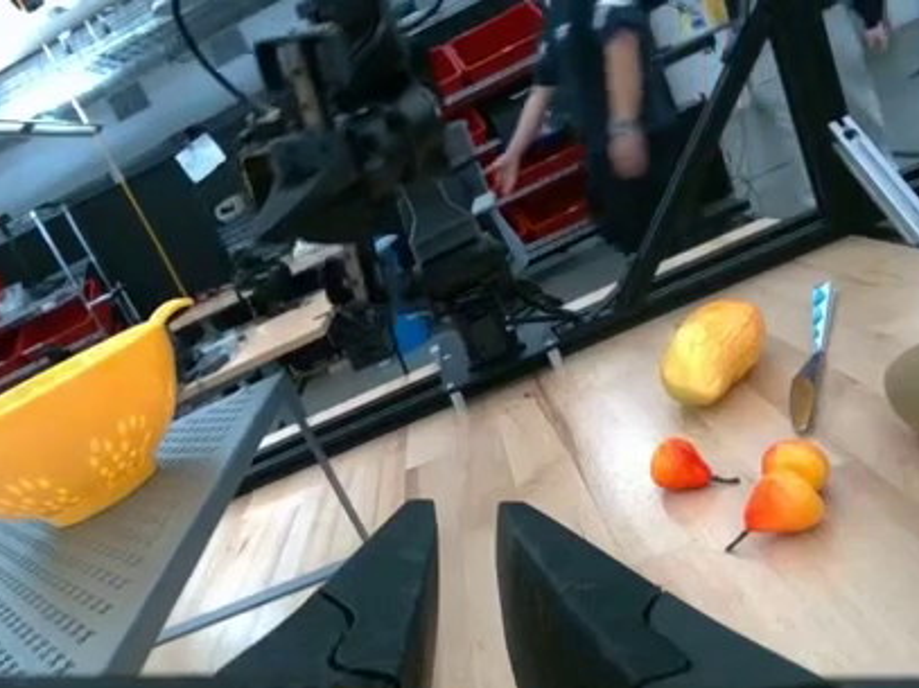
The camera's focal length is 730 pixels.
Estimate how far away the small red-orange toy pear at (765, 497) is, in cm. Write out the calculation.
Actual size ≈ 2.6 cm
Opposite edges: (761, 479), (775, 531)
Size in the image = sqrt((775 - 761)^2 + (531 - 479)^2) = 54 px
Depth = focal length * actual size / size in the image = 730 * 2.6 / 54 = 35.1 cm
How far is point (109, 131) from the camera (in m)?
4.55
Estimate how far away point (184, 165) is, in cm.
469.7
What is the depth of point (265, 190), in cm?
51.0
